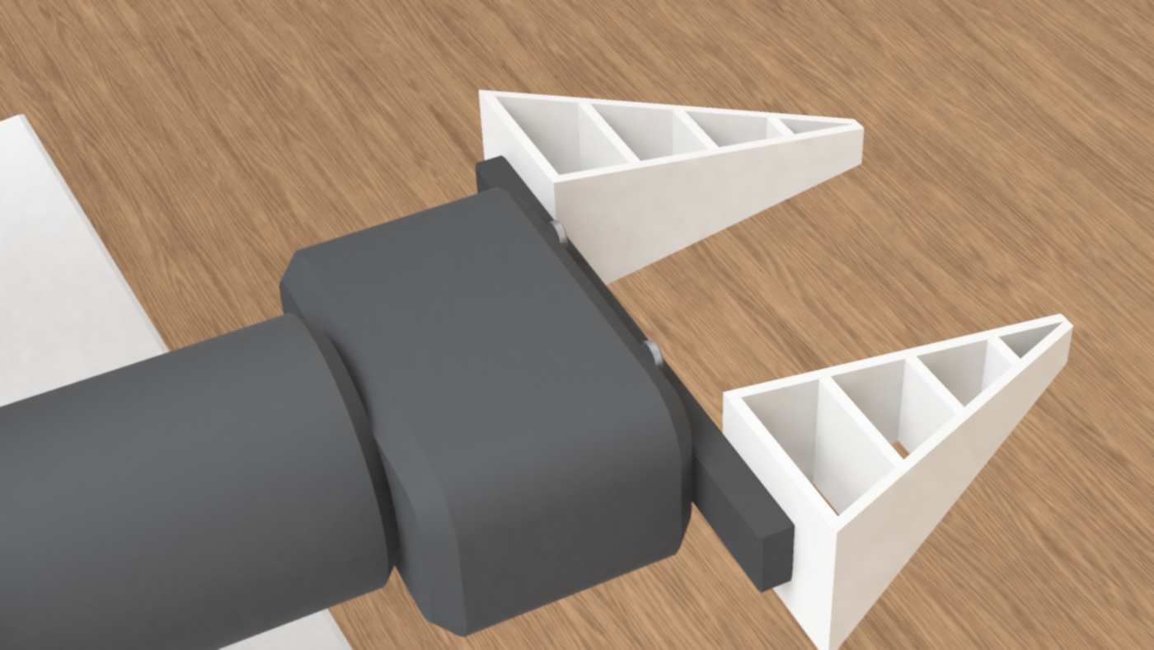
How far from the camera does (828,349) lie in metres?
1.72

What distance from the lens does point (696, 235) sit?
35.3 cm

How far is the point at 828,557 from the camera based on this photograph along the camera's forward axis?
272mm

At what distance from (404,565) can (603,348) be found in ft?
0.15

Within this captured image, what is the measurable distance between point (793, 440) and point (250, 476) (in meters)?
0.08

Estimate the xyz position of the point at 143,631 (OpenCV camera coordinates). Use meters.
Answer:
(-0.062, 0.044, 0.275)

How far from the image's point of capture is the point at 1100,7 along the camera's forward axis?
2029 mm

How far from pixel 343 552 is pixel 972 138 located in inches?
66.22

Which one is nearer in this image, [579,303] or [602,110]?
[579,303]

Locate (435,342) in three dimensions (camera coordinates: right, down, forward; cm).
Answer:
(-2.1, 0.3, 29.4)

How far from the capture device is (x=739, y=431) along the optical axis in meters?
0.29

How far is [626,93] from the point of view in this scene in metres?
1.97

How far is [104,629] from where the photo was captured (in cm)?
27.2

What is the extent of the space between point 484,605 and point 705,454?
1.57 inches

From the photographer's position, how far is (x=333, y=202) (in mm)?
1874

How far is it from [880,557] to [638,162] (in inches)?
3.50

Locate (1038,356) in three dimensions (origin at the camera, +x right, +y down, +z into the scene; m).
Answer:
(0.073, 0.005, 0.305)

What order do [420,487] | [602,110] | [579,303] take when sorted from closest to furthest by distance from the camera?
[420,487] < [579,303] < [602,110]

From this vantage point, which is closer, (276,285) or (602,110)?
(602,110)

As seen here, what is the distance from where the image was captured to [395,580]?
1566 mm

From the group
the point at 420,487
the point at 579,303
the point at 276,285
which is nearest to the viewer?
the point at 420,487

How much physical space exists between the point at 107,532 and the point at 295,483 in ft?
0.09
